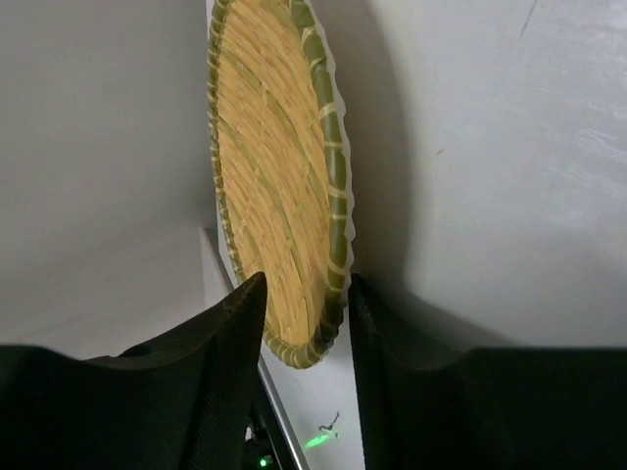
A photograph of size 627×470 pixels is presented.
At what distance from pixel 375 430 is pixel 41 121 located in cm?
41.5

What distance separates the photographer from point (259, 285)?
5.08 inches

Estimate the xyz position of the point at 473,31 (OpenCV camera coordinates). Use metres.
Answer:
(0.032, -0.043, 0.081)

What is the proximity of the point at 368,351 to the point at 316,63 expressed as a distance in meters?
0.074

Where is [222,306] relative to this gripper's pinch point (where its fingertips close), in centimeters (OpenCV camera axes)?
(-2.2, 0.2, -4.3)

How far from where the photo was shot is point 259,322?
0.126 m

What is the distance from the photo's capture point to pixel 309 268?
0.530 ft

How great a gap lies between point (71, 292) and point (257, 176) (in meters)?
0.381

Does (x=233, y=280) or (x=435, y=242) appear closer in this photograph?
(x=435, y=242)

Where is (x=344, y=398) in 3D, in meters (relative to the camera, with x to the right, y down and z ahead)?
(0.010, 0.076, 0.176)

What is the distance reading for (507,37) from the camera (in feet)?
0.244

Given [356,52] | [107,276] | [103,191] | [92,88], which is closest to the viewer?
[356,52]

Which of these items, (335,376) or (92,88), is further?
(92,88)

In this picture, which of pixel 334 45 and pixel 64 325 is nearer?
pixel 334 45

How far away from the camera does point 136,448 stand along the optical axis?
0.053 metres

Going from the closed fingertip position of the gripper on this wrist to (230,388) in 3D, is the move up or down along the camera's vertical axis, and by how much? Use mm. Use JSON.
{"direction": "down", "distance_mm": 18}

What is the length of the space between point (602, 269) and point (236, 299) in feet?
0.290

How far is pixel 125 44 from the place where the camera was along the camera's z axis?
349 mm

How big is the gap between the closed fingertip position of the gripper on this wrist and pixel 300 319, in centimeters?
2.8

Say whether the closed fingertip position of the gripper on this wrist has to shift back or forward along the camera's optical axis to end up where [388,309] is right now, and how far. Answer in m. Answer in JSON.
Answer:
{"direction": "back", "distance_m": 0.045}

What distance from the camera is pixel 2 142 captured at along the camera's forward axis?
0.350 meters

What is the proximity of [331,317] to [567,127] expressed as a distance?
0.080m

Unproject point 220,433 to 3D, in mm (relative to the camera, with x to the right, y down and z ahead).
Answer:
(-22, 43, 82)

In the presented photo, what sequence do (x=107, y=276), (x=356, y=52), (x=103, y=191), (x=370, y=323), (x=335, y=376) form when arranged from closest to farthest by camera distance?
(x=370, y=323)
(x=356, y=52)
(x=335, y=376)
(x=103, y=191)
(x=107, y=276)

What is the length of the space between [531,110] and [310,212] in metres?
0.094

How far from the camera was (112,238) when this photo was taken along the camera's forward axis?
0.444 metres

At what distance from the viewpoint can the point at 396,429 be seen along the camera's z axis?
6.0 centimetres
